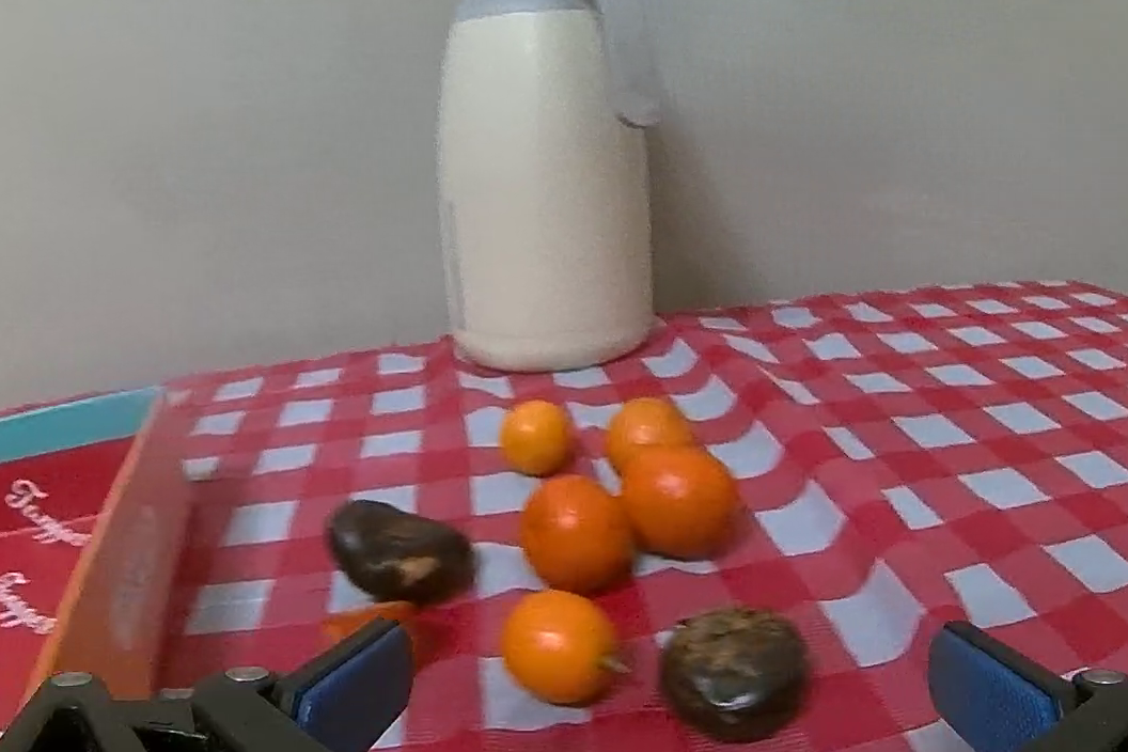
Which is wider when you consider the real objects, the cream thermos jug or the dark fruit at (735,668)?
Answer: The cream thermos jug
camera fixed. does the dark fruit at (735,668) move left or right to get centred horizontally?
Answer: Left
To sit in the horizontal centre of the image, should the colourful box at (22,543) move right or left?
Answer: Right
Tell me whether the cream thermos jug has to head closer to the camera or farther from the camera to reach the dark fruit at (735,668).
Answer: Closer
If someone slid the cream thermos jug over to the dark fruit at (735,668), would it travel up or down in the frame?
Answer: Down
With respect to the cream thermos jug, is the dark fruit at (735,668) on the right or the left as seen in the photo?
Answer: Right
